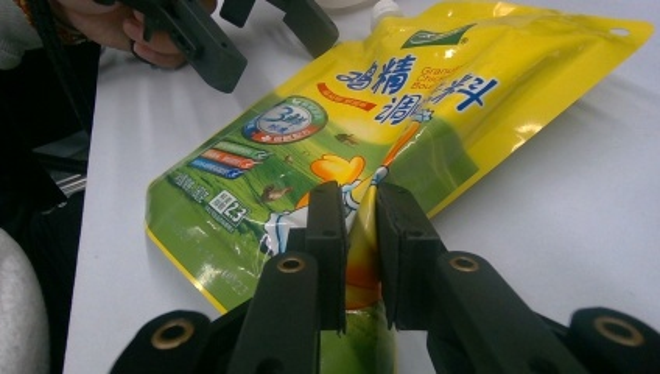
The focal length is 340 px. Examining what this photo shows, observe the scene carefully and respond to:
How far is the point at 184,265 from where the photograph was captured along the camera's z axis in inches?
4.04

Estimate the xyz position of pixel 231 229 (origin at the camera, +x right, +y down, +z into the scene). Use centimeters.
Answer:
(-3.0, 1.3, 10.2)

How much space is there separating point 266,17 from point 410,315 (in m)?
0.281

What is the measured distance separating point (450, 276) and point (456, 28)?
0.459 feet

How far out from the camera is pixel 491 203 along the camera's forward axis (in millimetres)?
137

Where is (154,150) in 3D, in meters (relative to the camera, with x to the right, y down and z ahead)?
(-0.102, -0.021, 0.197)

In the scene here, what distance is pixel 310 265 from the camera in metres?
0.068

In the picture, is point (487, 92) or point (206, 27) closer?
point (487, 92)

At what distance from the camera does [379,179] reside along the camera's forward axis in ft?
0.331

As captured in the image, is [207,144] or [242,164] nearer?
[242,164]

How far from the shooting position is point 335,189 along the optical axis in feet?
0.321

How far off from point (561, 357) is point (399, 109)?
114 millimetres

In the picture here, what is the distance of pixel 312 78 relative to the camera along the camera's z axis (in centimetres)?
19.6

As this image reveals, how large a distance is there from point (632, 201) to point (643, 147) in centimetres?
3.2

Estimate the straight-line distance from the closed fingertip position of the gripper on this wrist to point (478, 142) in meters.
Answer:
0.051

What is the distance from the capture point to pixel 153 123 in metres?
0.215

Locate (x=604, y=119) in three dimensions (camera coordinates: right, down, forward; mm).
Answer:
(128, -31, 155)

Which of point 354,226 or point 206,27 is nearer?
point 354,226

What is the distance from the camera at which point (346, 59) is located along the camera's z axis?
0.203 meters

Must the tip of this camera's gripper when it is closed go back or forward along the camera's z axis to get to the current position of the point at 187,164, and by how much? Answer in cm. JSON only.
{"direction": "forward", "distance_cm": 2.6}

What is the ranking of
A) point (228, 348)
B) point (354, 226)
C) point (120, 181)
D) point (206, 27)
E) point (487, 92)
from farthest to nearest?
point (120, 181)
point (206, 27)
point (487, 92)
point (354, 226)
point (228, 348)

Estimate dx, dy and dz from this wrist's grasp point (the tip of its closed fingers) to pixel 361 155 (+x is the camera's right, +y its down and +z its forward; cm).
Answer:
(0.3, -1.8, 1.5)

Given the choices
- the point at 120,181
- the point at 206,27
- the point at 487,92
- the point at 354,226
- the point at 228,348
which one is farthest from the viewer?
the point at 120,181

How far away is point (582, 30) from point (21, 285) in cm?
33.3

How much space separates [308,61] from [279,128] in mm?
92

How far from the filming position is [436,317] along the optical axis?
7.1cm

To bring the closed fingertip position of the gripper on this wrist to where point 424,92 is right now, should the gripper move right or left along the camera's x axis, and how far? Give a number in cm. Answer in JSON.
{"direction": "right", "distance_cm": 3.2}
